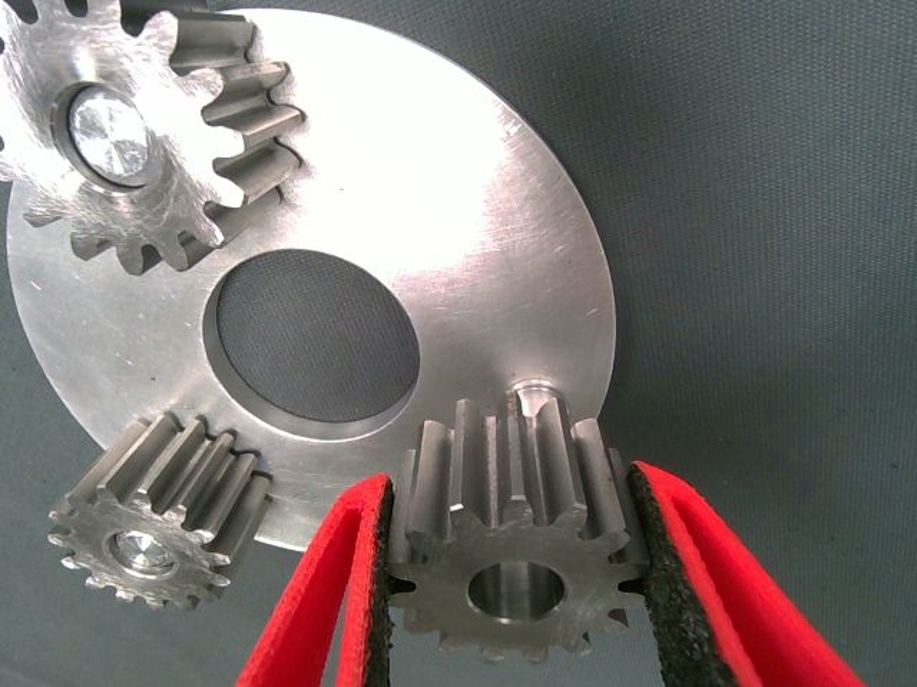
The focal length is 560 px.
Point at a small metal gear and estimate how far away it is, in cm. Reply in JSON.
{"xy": [161, 518], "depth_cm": 11.6}
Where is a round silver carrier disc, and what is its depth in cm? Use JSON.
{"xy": [424, 185], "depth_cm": 10.5}
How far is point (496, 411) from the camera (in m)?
0.130
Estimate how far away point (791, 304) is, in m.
0.118
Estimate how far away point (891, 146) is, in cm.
10.2
